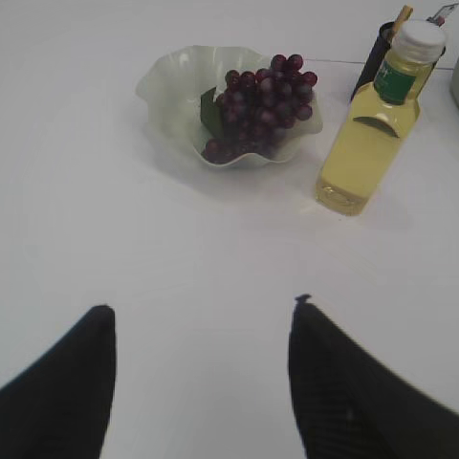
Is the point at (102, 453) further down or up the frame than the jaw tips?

Down.

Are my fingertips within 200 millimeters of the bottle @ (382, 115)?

No.

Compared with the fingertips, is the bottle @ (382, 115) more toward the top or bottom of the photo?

Top.

